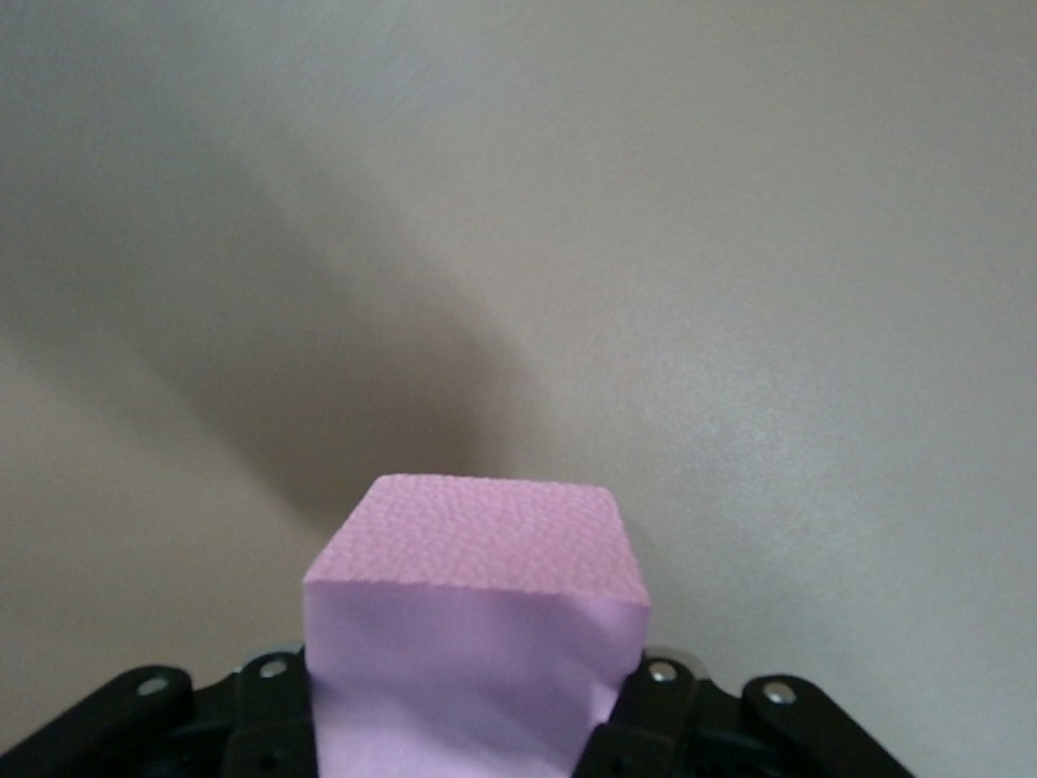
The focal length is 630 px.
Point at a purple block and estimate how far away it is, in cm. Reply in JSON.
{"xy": [477, 607], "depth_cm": 10.6}
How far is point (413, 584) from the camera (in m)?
0.11
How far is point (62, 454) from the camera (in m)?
0.21
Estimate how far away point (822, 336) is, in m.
0.22
